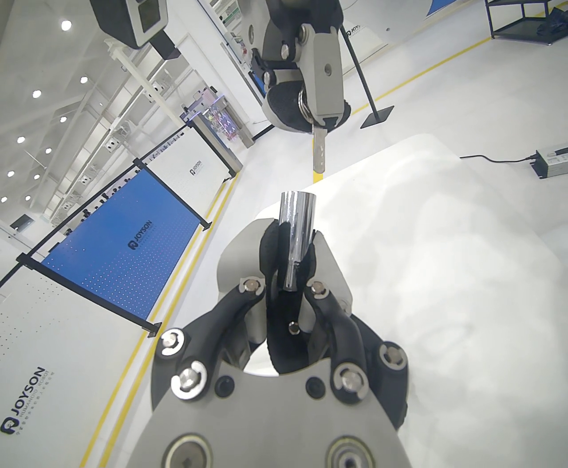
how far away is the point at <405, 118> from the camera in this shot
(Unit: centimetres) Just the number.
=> 188.3
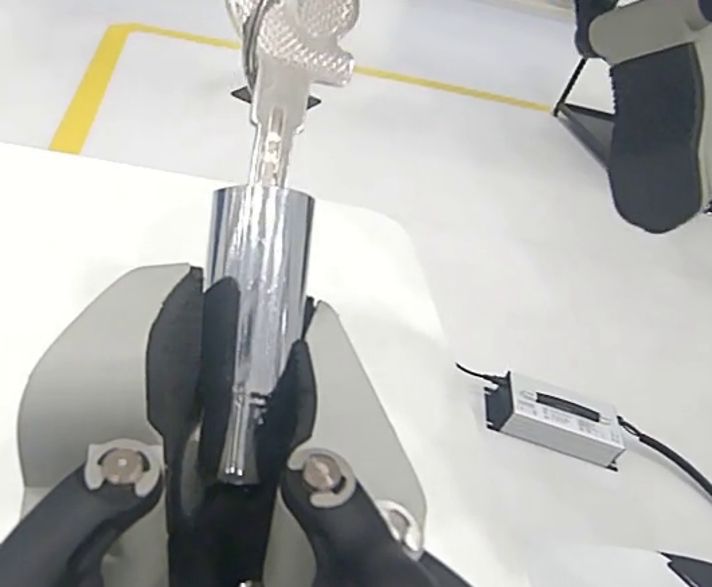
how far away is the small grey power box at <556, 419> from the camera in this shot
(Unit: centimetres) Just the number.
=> 150.8
